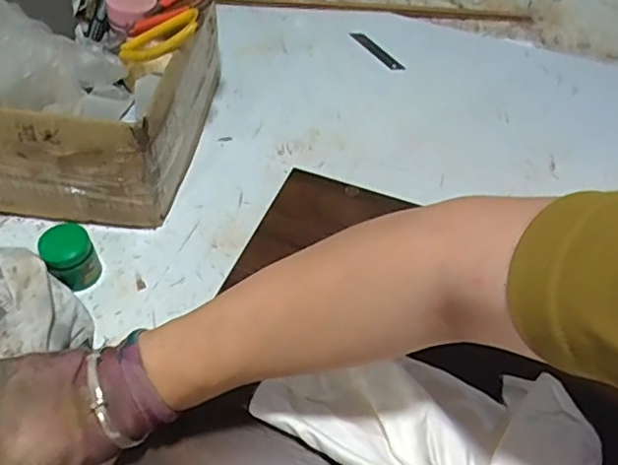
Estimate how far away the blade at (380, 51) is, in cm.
75.6
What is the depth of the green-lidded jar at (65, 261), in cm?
49.7
